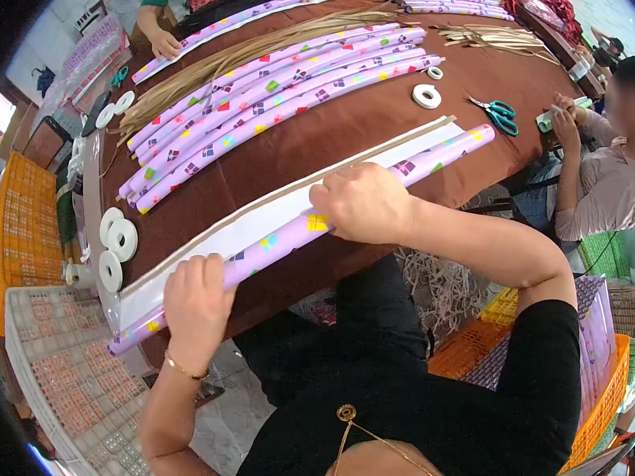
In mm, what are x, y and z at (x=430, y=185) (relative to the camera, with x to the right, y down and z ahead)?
(187, -88, 368)

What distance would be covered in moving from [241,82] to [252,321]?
43.6 centimetres

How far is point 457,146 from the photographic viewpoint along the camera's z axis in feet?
0.888

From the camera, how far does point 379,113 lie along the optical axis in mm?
390

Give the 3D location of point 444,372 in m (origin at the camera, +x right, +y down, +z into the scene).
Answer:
(0.531, 0.582, 0.821)

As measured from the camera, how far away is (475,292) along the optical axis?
42.27 inches

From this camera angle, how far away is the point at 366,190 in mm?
229

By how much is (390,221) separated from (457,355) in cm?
102.2

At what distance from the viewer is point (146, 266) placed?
1.213 ft

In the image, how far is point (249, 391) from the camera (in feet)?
3.291

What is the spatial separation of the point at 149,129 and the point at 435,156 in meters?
0.527

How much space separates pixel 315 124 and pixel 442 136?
0.721 feet

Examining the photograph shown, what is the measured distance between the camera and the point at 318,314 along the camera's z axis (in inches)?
23.37

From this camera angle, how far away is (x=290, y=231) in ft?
0.844

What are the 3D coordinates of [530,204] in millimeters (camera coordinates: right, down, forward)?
(702, -112, 572)

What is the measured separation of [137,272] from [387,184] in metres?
0.456

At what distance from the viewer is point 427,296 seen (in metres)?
1.080

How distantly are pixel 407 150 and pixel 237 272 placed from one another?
11.76 inches
